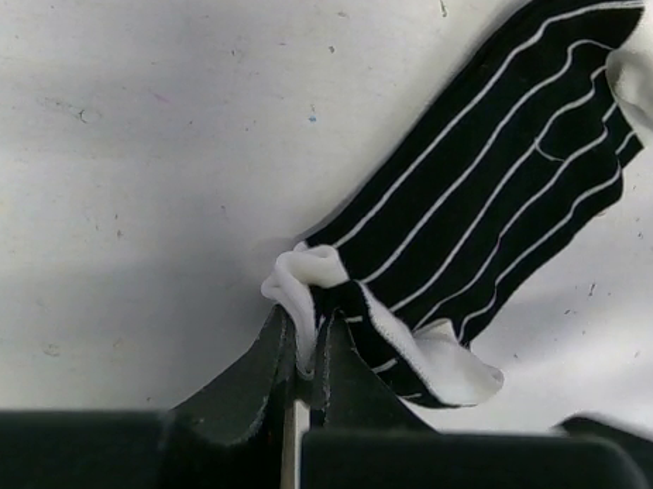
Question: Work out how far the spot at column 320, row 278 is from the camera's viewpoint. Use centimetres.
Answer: 14.4 centimetres

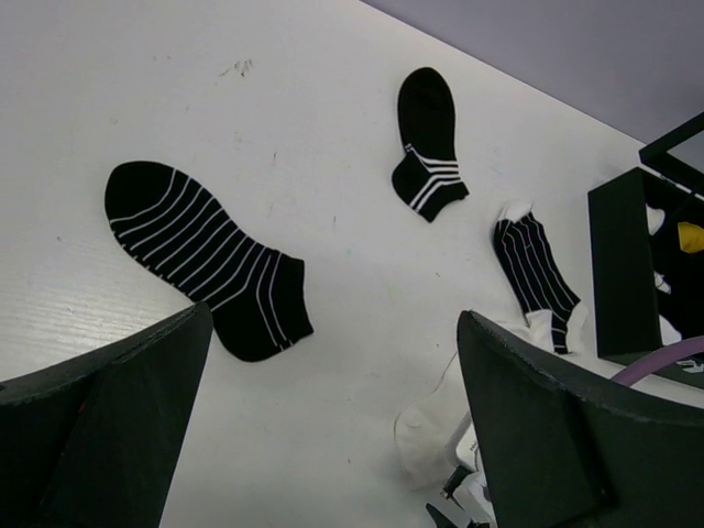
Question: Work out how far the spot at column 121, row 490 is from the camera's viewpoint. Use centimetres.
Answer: 9.3 centimetres

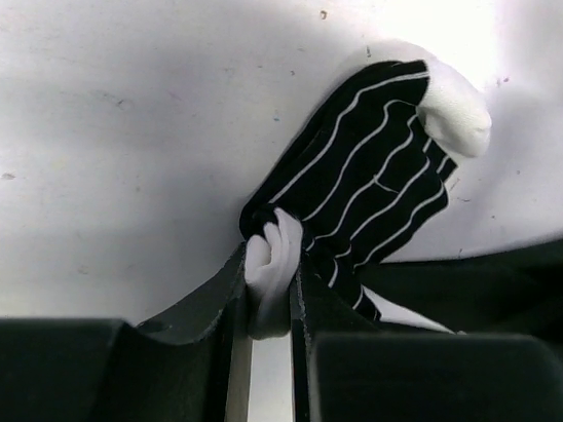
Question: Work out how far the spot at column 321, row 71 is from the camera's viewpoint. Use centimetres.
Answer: 14.9 centimetres

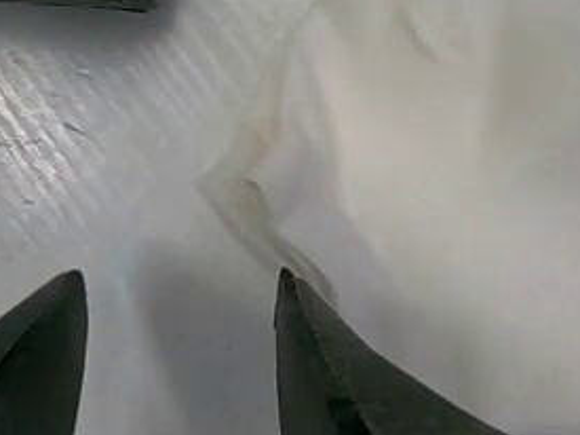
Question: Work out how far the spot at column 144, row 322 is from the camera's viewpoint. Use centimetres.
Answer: 17.4 centimetres

